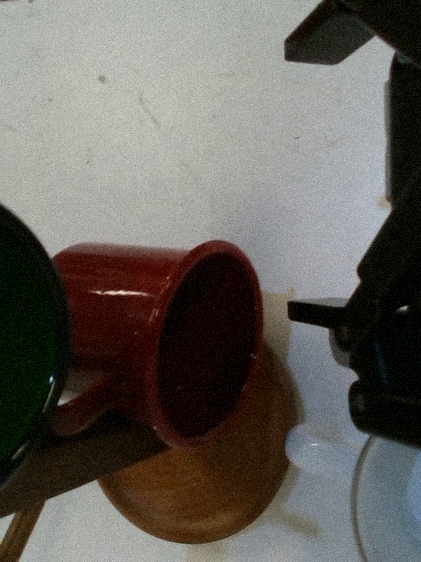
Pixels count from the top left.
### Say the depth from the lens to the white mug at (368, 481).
~8.6in

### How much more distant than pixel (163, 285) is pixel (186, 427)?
~1.4in

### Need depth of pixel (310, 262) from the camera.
~12.7in

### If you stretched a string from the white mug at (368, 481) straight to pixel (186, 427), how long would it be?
~3.4in

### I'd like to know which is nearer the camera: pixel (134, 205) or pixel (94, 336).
pixel (94, 336)

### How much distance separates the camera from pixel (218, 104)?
~13.9in

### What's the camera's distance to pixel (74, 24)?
~16.2in

